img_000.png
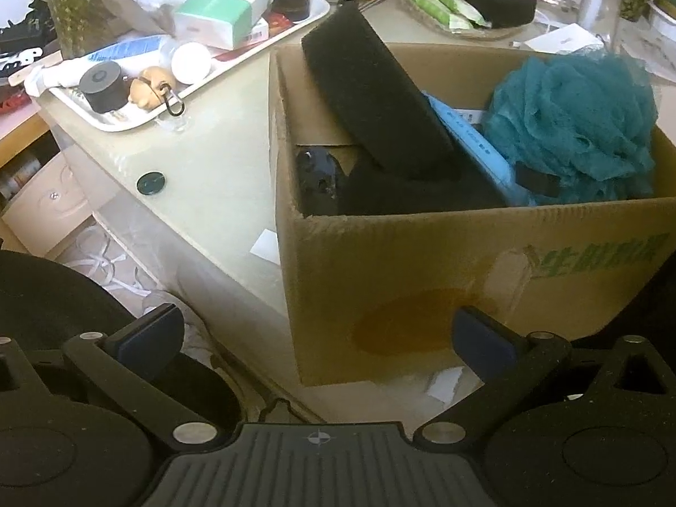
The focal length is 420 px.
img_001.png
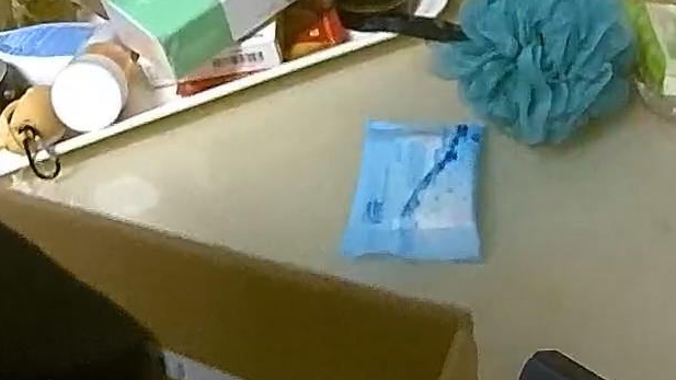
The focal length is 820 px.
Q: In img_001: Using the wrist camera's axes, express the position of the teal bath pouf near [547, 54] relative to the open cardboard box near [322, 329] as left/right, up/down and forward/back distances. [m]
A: right by 0.153, up by 0.114, forward by 0.221
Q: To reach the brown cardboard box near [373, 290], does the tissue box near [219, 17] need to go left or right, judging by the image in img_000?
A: right
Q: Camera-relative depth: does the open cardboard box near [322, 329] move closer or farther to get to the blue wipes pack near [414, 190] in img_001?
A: farther
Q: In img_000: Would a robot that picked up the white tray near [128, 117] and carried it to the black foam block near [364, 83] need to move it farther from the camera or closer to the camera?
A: closer
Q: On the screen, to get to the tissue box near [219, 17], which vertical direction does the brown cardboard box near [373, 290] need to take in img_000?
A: up
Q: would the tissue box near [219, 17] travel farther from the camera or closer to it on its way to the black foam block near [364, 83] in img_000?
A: closer
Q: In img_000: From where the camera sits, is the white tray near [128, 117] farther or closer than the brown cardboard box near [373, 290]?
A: farther
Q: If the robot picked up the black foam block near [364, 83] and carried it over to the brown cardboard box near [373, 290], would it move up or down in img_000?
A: down
